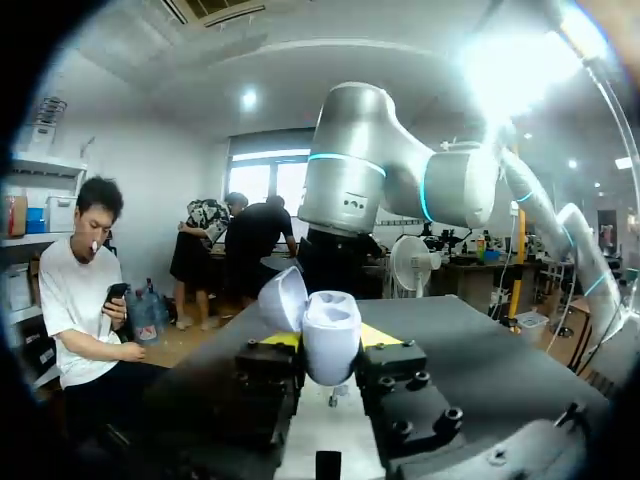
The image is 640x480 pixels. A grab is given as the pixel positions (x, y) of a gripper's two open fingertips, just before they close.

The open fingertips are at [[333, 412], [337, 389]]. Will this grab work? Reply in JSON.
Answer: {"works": true}

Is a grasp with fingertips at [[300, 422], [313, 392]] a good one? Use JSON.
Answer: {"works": false, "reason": "misses"}

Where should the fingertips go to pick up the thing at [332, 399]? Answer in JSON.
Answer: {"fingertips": [[315, 393], [362, 407]]}

